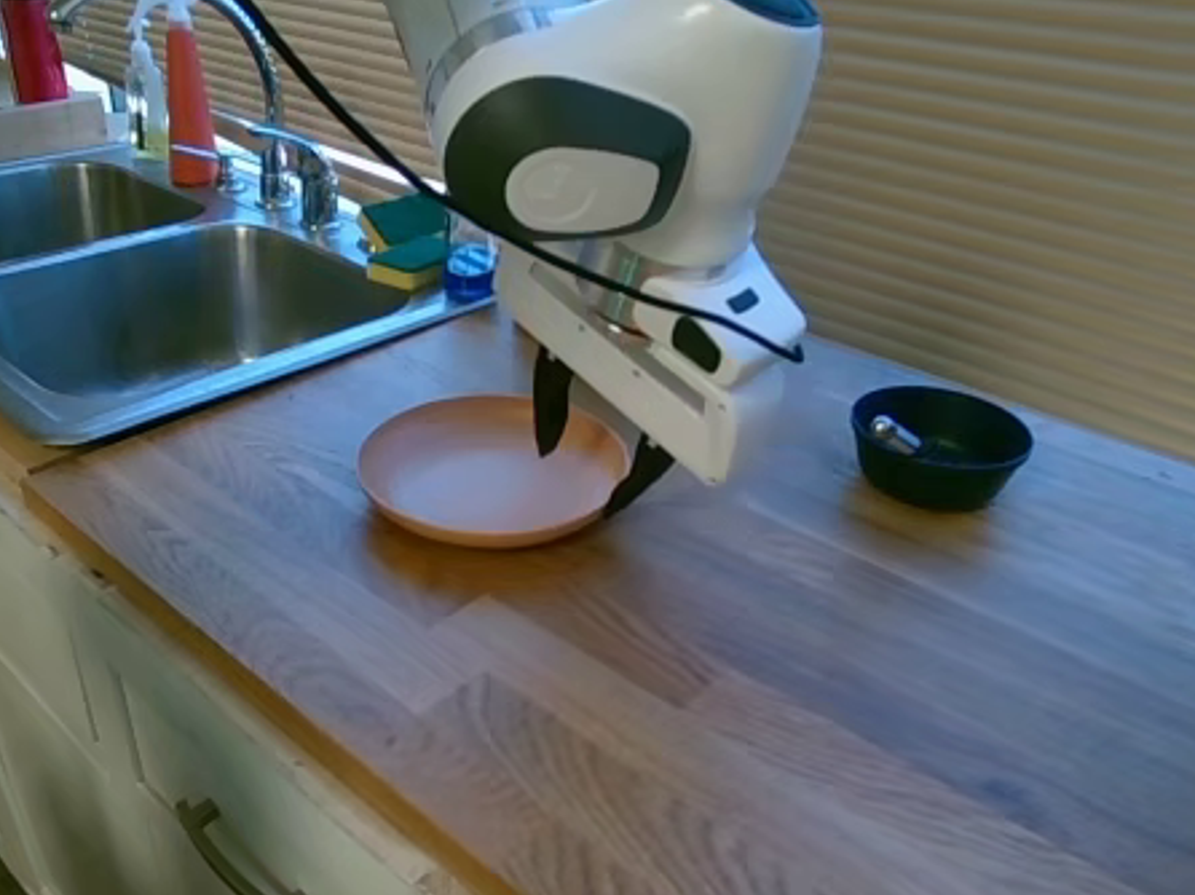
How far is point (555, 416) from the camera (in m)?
0.699
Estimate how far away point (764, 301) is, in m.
0.547
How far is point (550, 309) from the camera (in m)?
0.632
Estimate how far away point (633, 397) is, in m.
0.611
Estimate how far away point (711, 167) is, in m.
0.480
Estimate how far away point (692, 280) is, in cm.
52.9
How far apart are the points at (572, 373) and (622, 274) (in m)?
0.140
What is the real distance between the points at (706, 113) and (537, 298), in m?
0.196
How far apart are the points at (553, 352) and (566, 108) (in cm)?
23.6
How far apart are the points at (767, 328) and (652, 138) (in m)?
0.134
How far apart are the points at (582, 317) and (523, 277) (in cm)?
5.0
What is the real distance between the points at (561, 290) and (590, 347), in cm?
3.8
